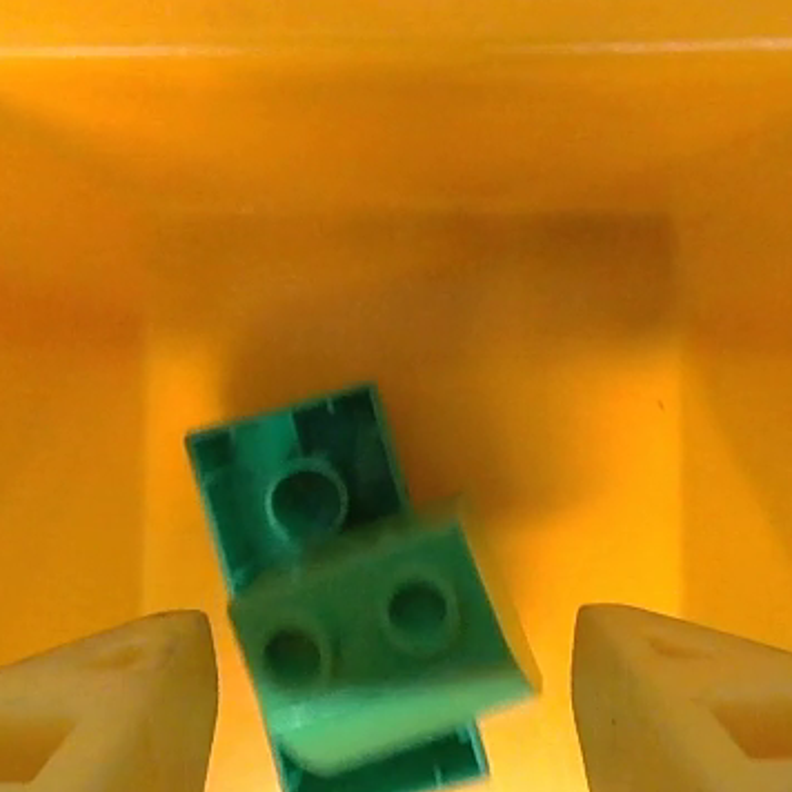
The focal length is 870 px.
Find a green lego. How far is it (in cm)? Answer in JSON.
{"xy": [374, 641], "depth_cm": 10.5}
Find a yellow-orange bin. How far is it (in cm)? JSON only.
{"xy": [652, 241], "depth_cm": 15.8}
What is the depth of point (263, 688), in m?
0.104
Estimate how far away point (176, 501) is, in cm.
16.0
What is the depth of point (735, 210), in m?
0.123
